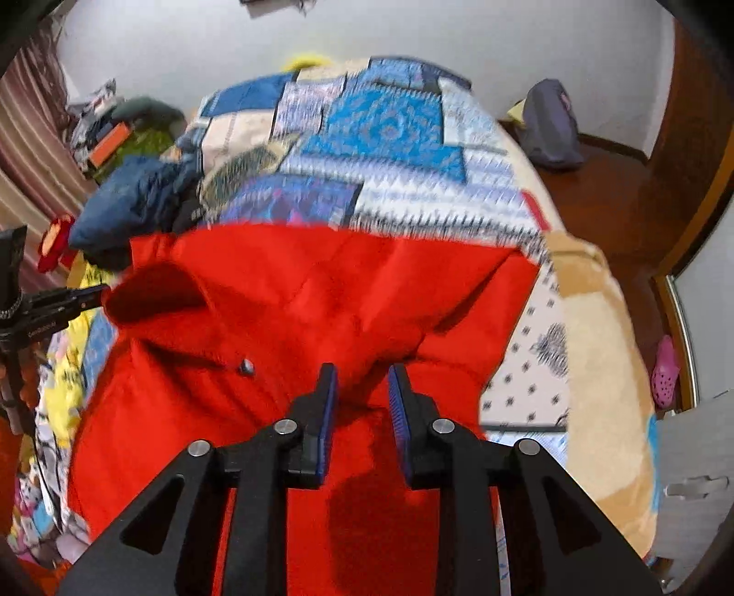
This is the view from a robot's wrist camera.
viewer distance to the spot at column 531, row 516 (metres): 0.04
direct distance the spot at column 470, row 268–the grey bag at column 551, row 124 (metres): 1.28
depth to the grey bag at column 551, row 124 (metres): 0.87
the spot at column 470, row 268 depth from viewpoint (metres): 0.23
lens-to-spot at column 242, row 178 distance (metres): 0.40
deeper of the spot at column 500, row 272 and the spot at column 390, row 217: spot at column 390, row 217
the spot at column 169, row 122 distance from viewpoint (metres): 1.17
